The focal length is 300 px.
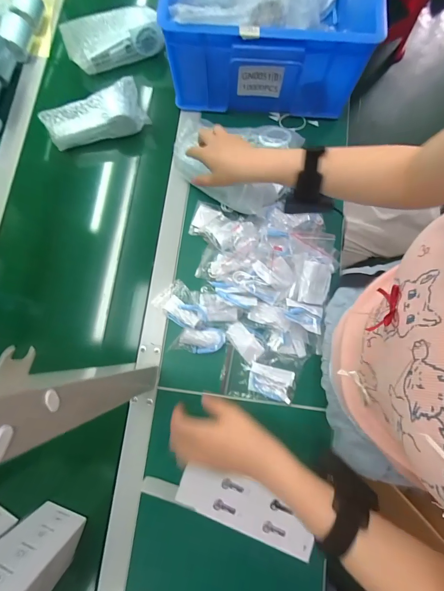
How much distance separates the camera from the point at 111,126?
552 mm

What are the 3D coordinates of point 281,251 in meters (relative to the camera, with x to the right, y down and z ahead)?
(0.104, -0.077, 0.511)

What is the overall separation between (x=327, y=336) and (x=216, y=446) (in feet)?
0.72

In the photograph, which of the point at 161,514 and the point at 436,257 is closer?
the point at 436,257

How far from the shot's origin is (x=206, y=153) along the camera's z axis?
43.1 centimetres

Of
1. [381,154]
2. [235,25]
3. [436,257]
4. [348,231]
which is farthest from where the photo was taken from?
[348,231]

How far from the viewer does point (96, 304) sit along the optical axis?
100.9 cm

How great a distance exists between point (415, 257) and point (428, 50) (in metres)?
2.13

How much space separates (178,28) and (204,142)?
0.17 meters

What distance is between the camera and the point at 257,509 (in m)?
0.41

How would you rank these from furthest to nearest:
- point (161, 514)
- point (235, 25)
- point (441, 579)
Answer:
point (161, 514) > point (235, 25) > point (441, 579)

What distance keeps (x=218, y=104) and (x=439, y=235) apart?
1.719 ft

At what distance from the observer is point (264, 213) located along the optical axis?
0.54 m

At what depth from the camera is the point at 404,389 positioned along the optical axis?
0.20m

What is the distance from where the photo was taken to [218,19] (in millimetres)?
428

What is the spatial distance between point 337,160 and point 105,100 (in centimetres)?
43.0

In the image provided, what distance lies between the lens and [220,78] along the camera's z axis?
20.57 inches

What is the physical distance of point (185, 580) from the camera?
24.94 inches

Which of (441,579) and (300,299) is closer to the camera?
(441,579)

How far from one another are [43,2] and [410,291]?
877 mm

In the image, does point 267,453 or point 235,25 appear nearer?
point 267,453

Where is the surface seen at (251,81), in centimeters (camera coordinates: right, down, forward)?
(5.2, -38.2, 52.8)

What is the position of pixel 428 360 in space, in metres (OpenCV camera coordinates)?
(0.132, 0.041, 0.189)
